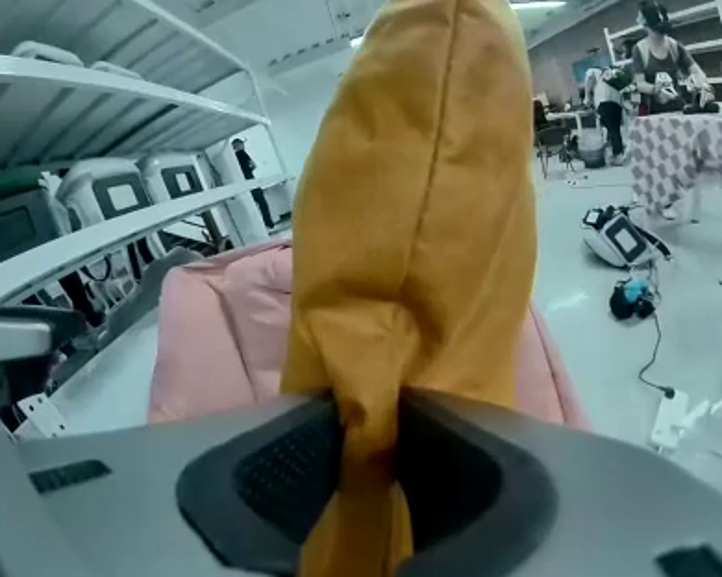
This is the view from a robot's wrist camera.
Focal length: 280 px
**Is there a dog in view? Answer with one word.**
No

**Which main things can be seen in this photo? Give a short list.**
Gripper, fabric items, shelves, machines, people, table, power strip

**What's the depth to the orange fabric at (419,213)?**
approximately 9.5 cm

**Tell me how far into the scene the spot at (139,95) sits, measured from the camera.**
approximately 64.3 cm

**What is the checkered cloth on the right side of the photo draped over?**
A table

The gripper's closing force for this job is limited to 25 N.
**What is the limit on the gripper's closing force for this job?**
The gripper's closing force is limited to 25 N.

